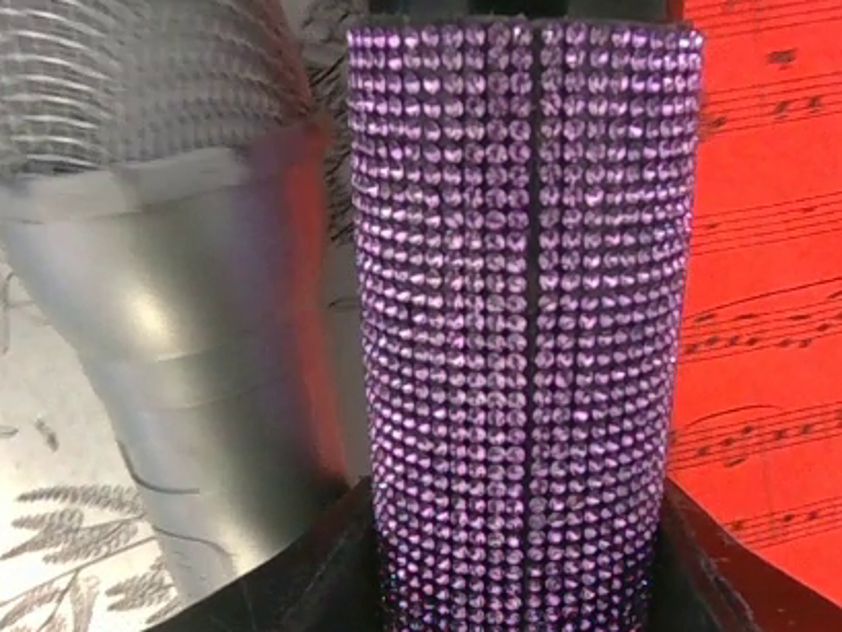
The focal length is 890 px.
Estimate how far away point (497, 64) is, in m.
0.085
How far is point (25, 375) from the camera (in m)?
0.159
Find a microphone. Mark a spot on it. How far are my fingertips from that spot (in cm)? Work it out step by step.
Where the fingertips would meet: pixel (516, 496), depth: about 14.9 cm
Microphone: pixel (528, 46), depth: about 8.4 cm
Forward = object depth - fingertip depth = 8.4 - 14.9 = -6.5 cm
Right of the fingertips: about 0.1 cm
Down from the fingertips: about -5.0 cm
Total distance = sqrt(forward^2 + right^2 + down^2) = sqrt((-6.5)^2 + 0.1^2 + (-5.0)^2) = 8.2 cm
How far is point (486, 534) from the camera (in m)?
0.103
